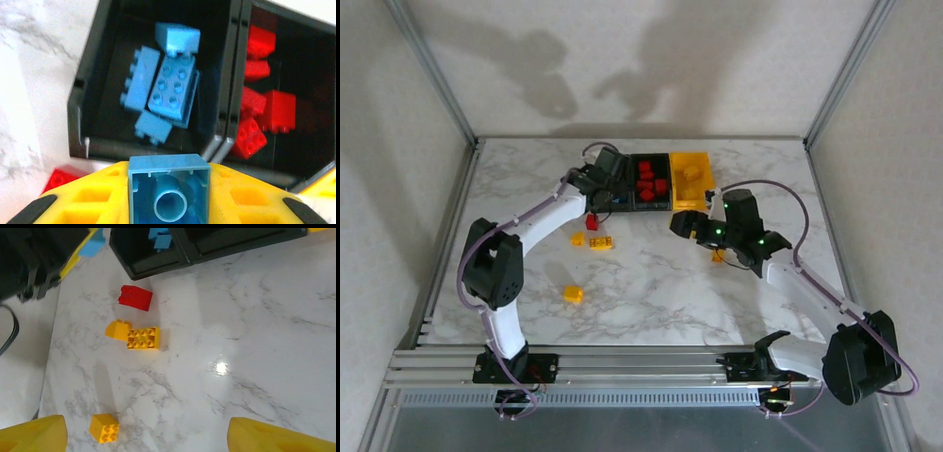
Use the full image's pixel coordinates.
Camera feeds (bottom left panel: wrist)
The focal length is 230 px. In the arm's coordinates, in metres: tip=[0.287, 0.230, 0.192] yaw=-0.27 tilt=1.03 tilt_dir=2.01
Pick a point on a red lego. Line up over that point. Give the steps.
Red lego: at (135, 297)
Where the gripper would land: (294, 414)
Gap right in the image: about -0.181 m
Gap up in the image: about 0.167 m
Image right, in the arm's axes = (cos(yaw), sin(yaw)) = (cos(-0.27), sin(-0.27)) = (0.964, -0.267)
Image up, in the arm's axes = (-sin(yaw), cos(yaw)) = (0.267, 0.964)
Move = gap right * image right + gap up * image up = -0.181 * (0.964, -0.267) + 0.167 * (0.267, 0.964) = (-0.130, 0.209) m
Target = tip + move = (0.287, 0.230) + (-0.130, 0.209) = (0.157, 0.439) m
Length of the move = sqrt((-0.130)^2 + 0.209^2) = 0.246 m
Lined up already (within 0.02 m)? 0.246 >= 0.02, so no
